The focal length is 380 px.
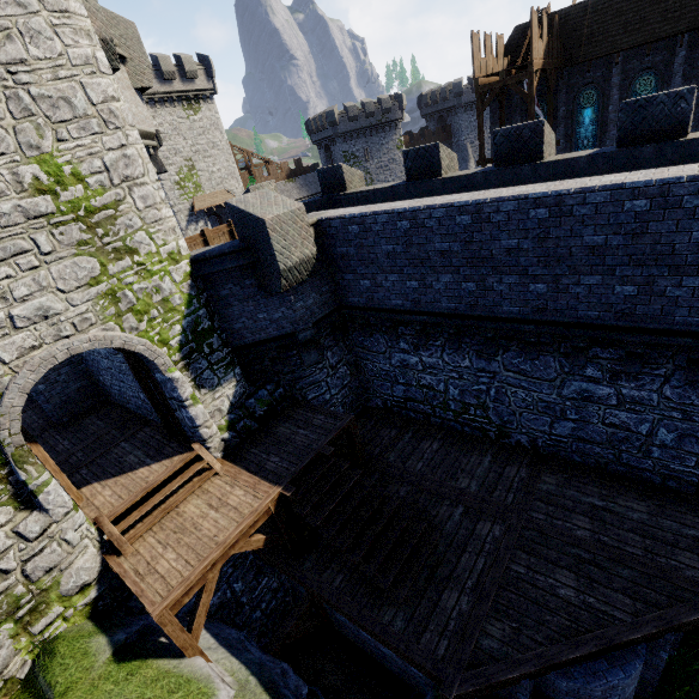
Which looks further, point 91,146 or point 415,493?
point 415,493

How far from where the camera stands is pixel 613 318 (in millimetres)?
7357

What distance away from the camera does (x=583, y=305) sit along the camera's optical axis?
758 centimetres

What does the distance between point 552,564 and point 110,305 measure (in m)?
10.9

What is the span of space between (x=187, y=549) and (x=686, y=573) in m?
9.98

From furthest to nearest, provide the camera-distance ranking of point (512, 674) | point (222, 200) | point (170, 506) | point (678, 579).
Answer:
1. point (222, 200)
2. point (170, 506)
3. point (678, 579)
4. point (512, 674)

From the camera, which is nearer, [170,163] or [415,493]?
[415,493]

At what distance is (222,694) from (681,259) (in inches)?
441

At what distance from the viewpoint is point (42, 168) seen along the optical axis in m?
7.14

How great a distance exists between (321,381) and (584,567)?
8244 millimetres

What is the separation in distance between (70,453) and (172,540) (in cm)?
657

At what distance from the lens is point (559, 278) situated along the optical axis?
760cm

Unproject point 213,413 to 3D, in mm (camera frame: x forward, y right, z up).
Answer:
(10407, -3678, -1748)

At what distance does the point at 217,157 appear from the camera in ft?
143

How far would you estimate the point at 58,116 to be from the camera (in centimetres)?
723

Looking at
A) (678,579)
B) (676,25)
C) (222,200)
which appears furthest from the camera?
(222,200)

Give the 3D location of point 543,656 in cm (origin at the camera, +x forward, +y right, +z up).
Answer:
(658, 346, -547)

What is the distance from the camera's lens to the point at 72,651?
23.5ft

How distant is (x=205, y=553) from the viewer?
7.76 meters

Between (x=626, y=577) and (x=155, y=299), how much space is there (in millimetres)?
11580

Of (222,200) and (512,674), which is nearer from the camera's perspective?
(512,674)

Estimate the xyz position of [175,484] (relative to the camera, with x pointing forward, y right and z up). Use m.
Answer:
(9.35, -4.25, -3.30)

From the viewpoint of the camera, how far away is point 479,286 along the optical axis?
8738mm
